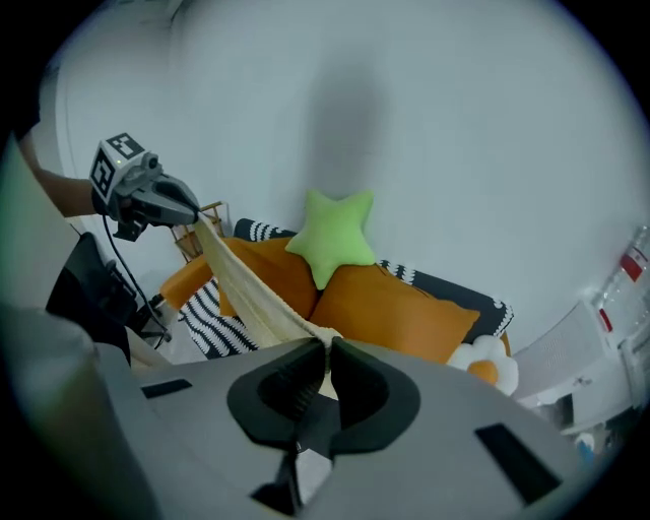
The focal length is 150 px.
Q: Which has the larger depth value, the spot at pixel (366, 121) or the spot at pixel (367, 260)?
A: the spot at pixel (367, 260)
B: the spot at pixel (366, 121)
A: A: the spot at pixel (367, 260)
Q: Can you tell if the spot at pixel (342, 311) is more than 100 centimeters away from the camera?
A: No
B: Yes
A: A: No
Q: What's the depth of the spot at pixel (365, 160) in this frame?
A: 207 centimeters
B: 46 centimeters
C: 125 centimeters
D: 76 centimeters
A: B: 46 centimeters
Q: What's the z-distance of the spot at pixel (352, 294) from the camera?
A: 56 centimeters
B: 115 centimeters
A: A: 56 centimeters
Q: Depth check: is the spot at pixel (308, 132) in front of the spot at pixel (287, 168) from the camera's point of view?
A: Yes
B: No
A: A: Yes
